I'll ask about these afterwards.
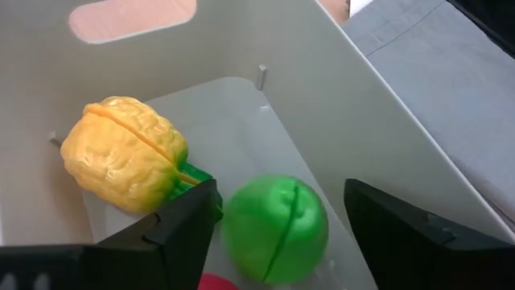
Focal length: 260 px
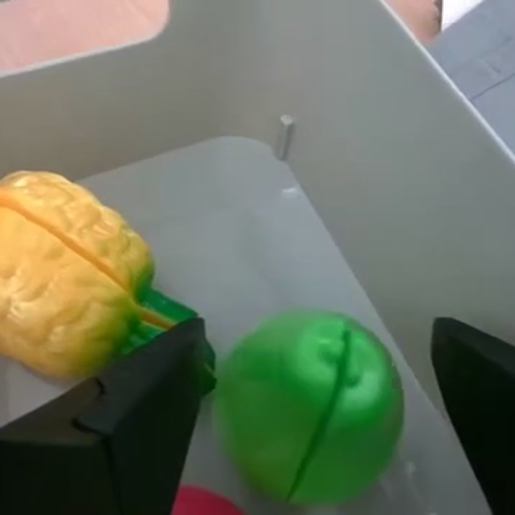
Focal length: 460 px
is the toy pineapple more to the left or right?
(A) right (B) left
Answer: B
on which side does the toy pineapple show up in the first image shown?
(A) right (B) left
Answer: B
